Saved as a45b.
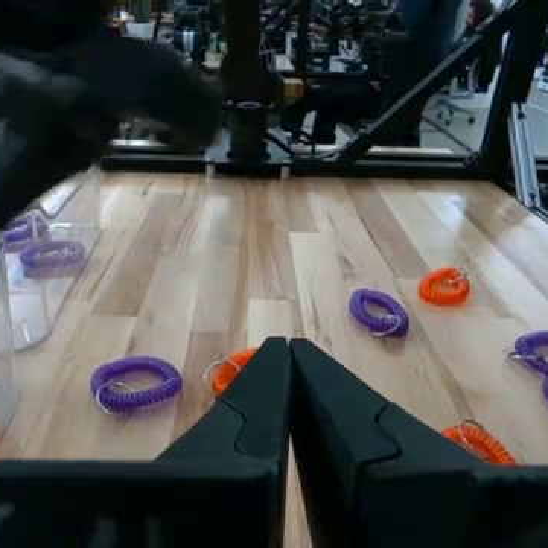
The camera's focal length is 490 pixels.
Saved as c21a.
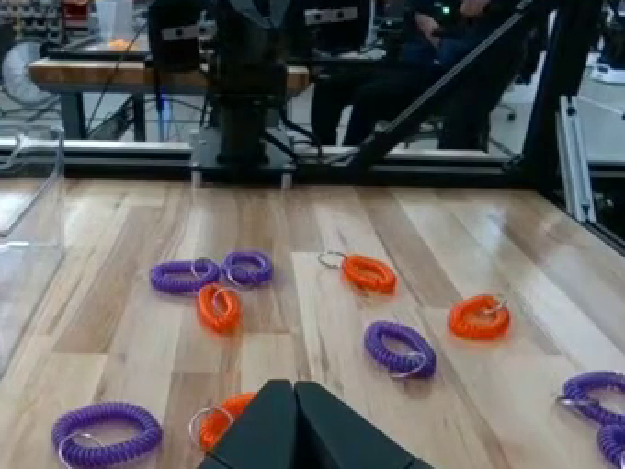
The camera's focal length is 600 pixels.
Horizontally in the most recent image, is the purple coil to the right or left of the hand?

Left.

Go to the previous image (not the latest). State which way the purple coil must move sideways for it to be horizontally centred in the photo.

Right.

